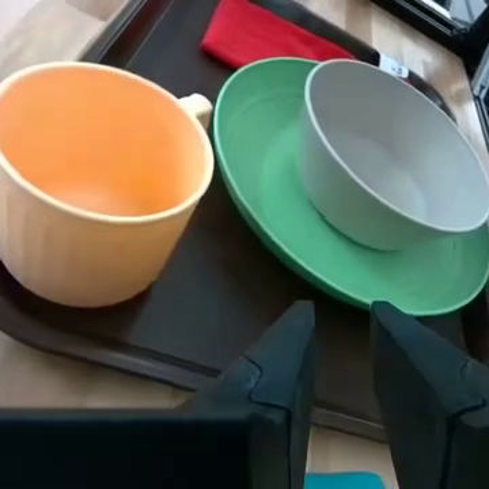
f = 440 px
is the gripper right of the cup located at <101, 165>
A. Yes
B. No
A.
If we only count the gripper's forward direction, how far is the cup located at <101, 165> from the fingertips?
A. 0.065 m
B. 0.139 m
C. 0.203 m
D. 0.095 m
B.
